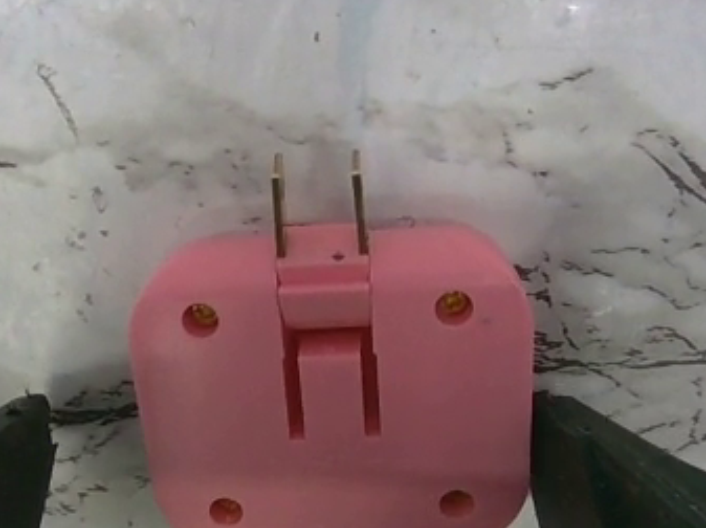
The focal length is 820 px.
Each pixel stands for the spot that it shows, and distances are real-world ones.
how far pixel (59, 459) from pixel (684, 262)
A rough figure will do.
12 cm

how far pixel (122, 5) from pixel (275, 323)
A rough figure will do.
6 cm

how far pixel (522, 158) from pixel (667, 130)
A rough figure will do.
2 cm

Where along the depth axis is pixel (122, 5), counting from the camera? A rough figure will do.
13 cm

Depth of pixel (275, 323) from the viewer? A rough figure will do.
12 cm

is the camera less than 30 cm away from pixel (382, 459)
yes

